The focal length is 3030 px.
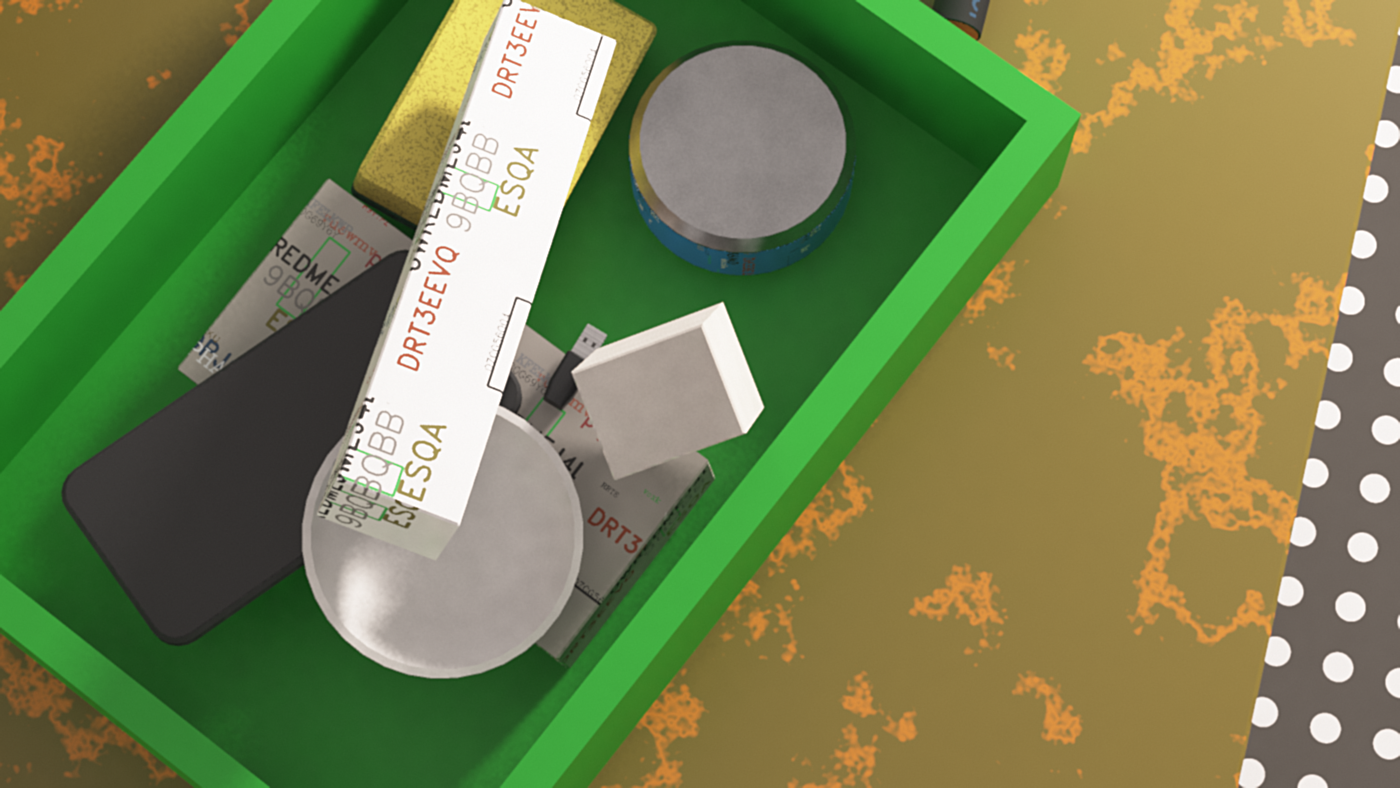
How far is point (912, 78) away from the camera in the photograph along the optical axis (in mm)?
1134

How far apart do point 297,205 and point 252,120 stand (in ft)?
0.16

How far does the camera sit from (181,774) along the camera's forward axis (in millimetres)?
1068

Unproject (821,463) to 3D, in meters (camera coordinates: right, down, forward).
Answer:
(0.044, 0.025, 1.090)

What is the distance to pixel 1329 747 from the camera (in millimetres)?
1912

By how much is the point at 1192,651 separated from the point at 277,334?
0.35m

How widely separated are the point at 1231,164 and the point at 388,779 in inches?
15.64

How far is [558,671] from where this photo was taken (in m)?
1.11

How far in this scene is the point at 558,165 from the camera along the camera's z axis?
1.07 meters

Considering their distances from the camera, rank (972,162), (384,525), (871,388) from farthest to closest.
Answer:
(972,162)
(871,388)
(384,525)

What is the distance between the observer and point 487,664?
41.59 inches

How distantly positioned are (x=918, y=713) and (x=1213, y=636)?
0.11 meters

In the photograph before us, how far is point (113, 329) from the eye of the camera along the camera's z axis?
1138mm

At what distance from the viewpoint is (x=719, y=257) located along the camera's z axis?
113.2 cm

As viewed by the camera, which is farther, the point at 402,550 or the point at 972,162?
the point at 972,162

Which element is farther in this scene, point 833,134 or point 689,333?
point 833,134

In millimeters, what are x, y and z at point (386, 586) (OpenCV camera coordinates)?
(-111, 68, 1070)
